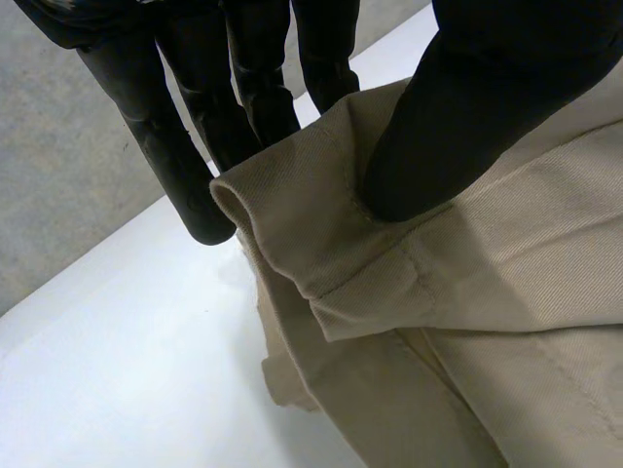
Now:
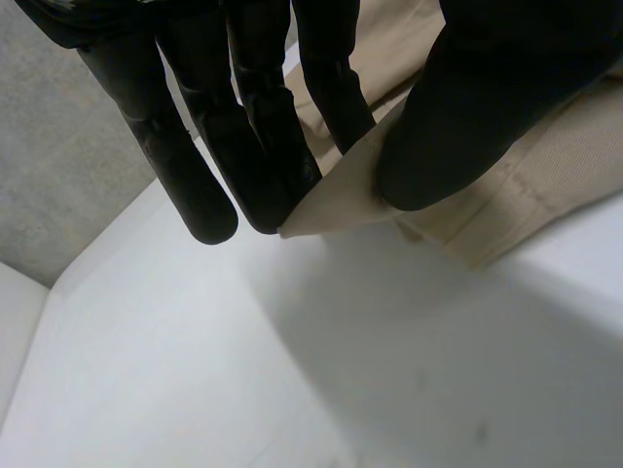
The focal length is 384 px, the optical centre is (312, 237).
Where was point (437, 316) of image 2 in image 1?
[299, 447]
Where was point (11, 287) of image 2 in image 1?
out of view
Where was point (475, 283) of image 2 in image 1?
[325, 427]
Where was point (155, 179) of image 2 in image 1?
[106, 238]
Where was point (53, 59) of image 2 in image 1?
[23, 127]
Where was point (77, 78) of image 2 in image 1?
[44, 144]
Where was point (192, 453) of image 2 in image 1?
out of view
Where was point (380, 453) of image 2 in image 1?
out of view
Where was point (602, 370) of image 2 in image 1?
out of view
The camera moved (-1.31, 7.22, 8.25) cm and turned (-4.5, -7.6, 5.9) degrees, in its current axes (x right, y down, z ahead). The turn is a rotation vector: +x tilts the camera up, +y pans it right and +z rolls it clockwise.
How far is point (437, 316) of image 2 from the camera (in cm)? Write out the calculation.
Same point in image 1: (299, 447)
Lens distortion: small
With the camera's turn undone = (299, 447) rotated by (4.5, 7.6, -5.9) degrees = (369, 408)
Parallax in y = 408 - 316 = 92 px
Pixels from centre = 408 - 237 = 171 px
Depth = (focal length · move down - pixels from centre · move ahead) / parallax = (384 · 7.22 - 171 · 8.25) / 92 = (2772.48 - 1410.75) / 92 = 1361.73 / 92 = 14.8 cm
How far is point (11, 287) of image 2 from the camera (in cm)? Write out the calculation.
Same point in image 1: out of view, so can't triangulate
Depth ≈ 51.9 cm
